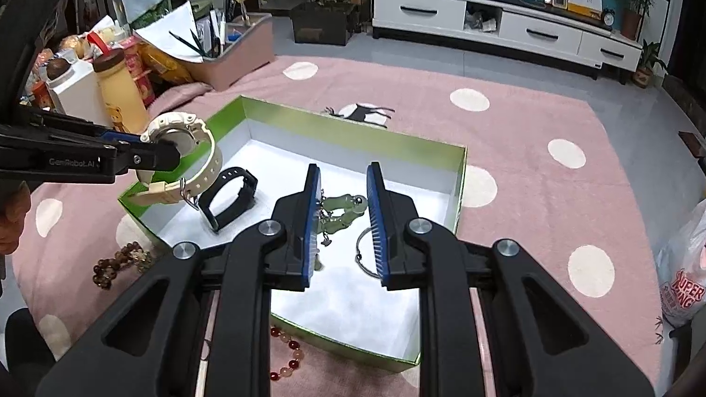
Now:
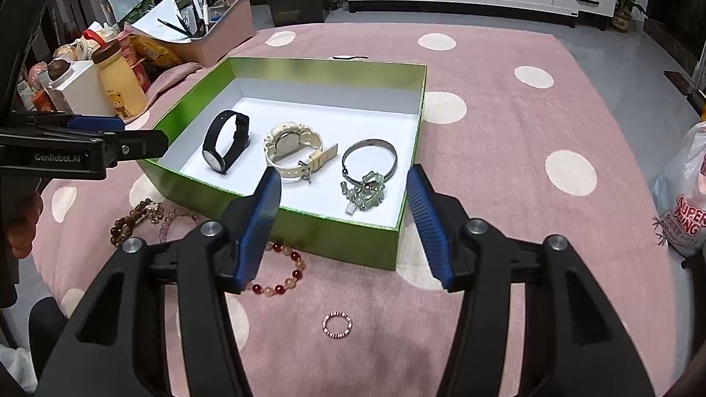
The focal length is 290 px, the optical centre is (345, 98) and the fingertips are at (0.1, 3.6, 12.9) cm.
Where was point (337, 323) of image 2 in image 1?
out of view
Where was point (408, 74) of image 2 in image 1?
[444, 153]
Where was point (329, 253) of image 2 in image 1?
[331, 349]
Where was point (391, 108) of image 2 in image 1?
[419, 182]
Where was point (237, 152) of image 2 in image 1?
[237, 212]
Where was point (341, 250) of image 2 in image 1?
[346, 354]
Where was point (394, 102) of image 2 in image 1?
[423, 177]
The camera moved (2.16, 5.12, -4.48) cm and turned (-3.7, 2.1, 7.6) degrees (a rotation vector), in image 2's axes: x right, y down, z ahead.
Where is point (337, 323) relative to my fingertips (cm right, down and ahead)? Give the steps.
Same point in image 1: out of view, so can't triangulate
Depth by eye ≈ 16.7 cm
Right of the camera ≈ -0.6 cm
Down from the camera ≈ 16.8 cm
Offset = (right, down, depth) - fingertips = (-0.6, 16.8, 16.7) - (0.1, 3.6, 12.9) = (-0.7, 13.2, 3.8) cm
If I closed now, would that point be between the fingertips? no
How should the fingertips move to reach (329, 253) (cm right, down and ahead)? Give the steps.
Same point in image 1: (331, 349)
Lens distortion: too large to triangulate
Depth by eye ≈ 20.7 cm
Right of the camera ≈ -1.3 cm
Down from the camera ≈ 12.4 cm
Offset = (right, down, depth) - fingertips = (-1.3, 12.4, 20.7) - (0.1, 3.6, 12.9) = (-1.4, 8.8, 7.8) cm
If I closed now, would that point be between the fingertips? no
